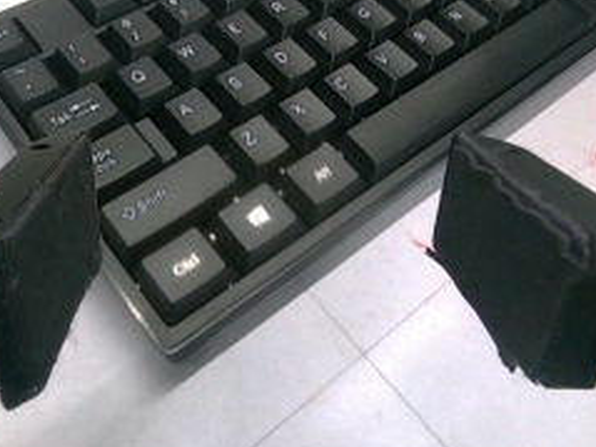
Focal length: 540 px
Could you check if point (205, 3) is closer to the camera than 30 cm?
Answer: yes
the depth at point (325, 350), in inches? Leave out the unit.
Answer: 5.8
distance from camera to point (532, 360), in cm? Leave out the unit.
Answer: 8.7
